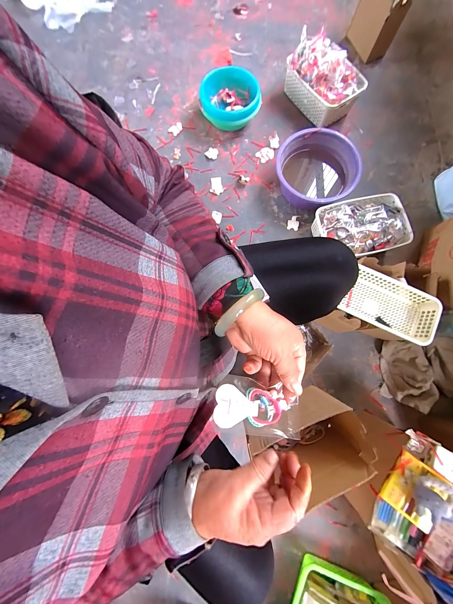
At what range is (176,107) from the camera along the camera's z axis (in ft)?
3.23

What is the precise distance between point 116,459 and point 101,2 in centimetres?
220.8

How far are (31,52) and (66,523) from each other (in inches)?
11.65

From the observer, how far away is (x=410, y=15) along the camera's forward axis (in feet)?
2.87

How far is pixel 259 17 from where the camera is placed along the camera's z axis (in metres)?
1.03

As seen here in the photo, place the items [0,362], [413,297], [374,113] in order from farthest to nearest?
[374,113] > [413,297] > [0,362]

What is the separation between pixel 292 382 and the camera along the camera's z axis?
0.813 ft

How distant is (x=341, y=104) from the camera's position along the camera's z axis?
0.81 m

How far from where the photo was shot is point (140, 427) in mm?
189

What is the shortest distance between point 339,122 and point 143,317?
118.7 centimetres

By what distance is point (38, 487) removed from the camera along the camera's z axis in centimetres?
13.0

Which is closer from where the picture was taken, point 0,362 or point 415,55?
point 0,362

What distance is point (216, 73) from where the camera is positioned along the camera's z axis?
0.85m

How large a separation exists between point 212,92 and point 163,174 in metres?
0.96

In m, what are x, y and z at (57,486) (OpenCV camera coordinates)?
(-0.110, 0.121, 0.143)

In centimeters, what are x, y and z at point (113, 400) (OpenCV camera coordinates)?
(-8.3, 7.2, 16.0)

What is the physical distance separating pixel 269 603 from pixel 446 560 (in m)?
0.55

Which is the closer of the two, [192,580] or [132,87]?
[192,580]

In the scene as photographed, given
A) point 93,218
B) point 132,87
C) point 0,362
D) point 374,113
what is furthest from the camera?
point 132,87

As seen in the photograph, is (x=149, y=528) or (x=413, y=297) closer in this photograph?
(x=149, y=528)

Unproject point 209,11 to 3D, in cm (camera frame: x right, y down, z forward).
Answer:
(-8.0, -140.8, 106.3)

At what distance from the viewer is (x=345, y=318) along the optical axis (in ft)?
2.00

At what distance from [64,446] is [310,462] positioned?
46.7 cm
